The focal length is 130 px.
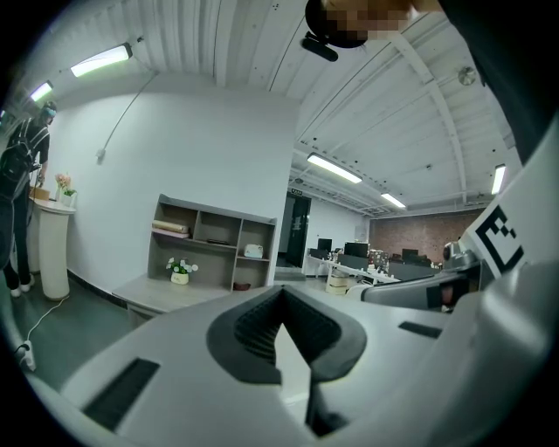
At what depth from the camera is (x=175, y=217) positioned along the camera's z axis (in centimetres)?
79.7

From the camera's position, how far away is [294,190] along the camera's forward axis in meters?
3.499

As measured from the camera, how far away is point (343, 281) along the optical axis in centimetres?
283.4

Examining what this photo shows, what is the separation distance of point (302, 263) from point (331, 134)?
3464mm

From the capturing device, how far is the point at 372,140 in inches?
67.72

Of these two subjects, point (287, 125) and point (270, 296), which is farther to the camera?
point (287, 125)

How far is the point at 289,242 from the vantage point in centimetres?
440.6

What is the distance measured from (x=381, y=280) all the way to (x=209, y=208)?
2.493 m

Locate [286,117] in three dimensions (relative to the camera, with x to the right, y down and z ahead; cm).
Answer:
(6.2, -115.7, 120.9)

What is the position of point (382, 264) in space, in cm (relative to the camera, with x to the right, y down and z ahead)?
(189.4, 78.5, 202.7)

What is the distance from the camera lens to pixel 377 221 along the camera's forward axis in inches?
188.71

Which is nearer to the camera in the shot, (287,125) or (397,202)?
(287,125)

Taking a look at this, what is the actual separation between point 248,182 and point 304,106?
1.428 m

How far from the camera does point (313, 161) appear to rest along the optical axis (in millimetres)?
1924

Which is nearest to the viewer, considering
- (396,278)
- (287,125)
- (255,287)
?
(255,287)

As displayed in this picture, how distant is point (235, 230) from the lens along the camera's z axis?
0.973 metres

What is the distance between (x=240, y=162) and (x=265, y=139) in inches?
13.87

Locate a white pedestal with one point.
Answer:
(52, 247)
